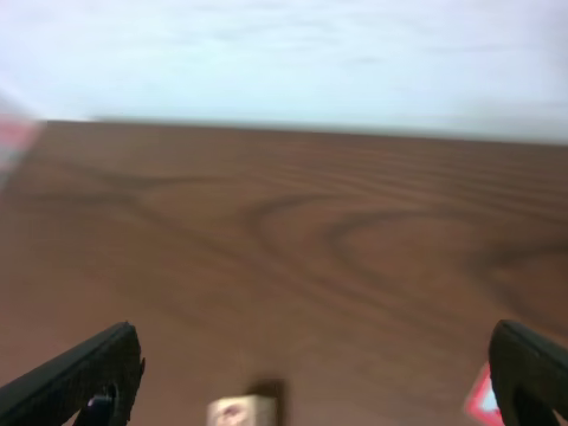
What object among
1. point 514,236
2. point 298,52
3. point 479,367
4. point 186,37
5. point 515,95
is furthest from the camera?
point 186,37

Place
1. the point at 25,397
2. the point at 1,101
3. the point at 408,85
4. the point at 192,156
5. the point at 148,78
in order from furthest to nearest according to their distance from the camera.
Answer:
the point at 1,101 > the point at 148,78 > the point at 192,156 > the point at 408,85 > the point at 25,397

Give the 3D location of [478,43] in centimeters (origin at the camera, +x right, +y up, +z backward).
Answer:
(13.9, 12.1, -26.2)

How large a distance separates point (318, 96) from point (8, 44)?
1.676ft

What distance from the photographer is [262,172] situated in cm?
39.2

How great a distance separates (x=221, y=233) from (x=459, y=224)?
215mm

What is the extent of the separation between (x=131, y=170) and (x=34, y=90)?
38.0 cm

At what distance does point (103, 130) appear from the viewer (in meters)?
0.584

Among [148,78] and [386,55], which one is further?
[148,78]

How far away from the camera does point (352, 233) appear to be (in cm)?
31.1

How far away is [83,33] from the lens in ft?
1.580

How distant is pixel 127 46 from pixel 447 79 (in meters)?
0.368

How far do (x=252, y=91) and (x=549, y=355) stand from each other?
40.9 cm

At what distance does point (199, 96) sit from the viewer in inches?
19.34

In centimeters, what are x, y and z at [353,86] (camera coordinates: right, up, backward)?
(6.6, 11.9, -35.7)

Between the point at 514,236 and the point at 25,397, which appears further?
the point at 514,236

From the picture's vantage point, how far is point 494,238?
0.257m

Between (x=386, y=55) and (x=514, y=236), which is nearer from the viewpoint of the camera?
(x=514, y=236)

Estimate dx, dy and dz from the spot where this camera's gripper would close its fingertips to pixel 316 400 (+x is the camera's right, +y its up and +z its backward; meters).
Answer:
(0.017, -0.095, -0.168)

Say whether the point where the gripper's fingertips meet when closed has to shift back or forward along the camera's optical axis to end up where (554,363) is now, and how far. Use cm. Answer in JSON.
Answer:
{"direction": "back", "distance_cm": 2.8}

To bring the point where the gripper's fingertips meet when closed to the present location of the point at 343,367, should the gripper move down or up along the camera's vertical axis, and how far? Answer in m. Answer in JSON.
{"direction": "down", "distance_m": 0.073}

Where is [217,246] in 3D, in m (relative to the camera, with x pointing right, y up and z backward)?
(-0.063, -0.032, -0.372)

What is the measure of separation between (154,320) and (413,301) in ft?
0.775

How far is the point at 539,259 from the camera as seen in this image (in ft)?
0.782

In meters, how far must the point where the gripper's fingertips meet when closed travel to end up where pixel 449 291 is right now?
0.194

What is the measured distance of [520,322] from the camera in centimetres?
22.8

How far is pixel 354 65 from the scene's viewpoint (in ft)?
1.093
